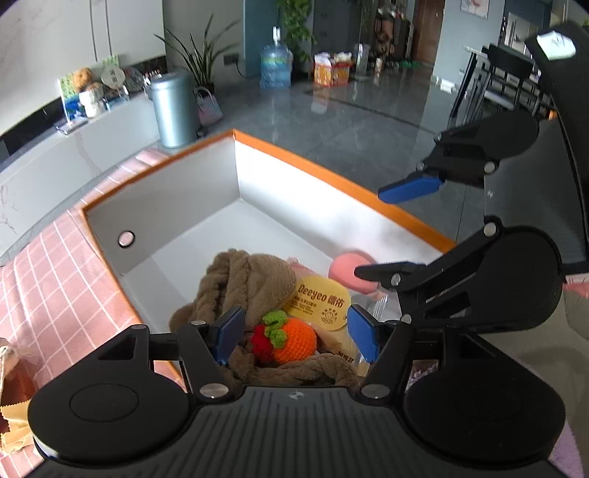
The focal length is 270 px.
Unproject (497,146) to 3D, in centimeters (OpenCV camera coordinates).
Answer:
(11.7, -5.8, 12.2)

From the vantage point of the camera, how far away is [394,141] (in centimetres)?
154.9

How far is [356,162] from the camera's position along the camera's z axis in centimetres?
131.9

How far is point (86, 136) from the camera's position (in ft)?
3.208

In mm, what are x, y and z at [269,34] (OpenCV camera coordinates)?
(-237, -1846, 1889)

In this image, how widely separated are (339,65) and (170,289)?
2.628 m

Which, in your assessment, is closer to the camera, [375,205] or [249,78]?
[375,205]

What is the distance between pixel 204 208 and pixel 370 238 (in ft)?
0.690

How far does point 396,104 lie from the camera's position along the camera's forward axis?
6.888ft

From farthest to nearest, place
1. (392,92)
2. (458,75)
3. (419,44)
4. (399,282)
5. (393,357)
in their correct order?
1. (419,44)
2. (458,75)
3. (392,92)
4. (399,282)
5. (393,357)

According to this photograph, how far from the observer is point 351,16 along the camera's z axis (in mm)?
2249

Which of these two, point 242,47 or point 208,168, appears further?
point 242,47

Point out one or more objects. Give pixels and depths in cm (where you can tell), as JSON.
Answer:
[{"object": "yellow-labelled packet", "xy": [320, 299], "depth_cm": 25.4}, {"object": "pink ball", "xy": [346, 270], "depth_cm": 27.6}, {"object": "crocheted orange fruit", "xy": [292, 340], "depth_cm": 20.7}, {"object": "grey bin", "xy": [170, 109], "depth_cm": 116.8}, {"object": "brown plush wrap", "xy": [243, 279], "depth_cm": 24.4}, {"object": "pink checked cloth", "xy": [55, 294]}]

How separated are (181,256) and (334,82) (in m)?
2.556

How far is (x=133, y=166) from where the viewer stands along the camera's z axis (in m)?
0.450

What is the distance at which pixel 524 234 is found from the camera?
0.308 feet

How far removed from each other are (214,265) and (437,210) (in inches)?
45.91

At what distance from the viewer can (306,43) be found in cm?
201.2
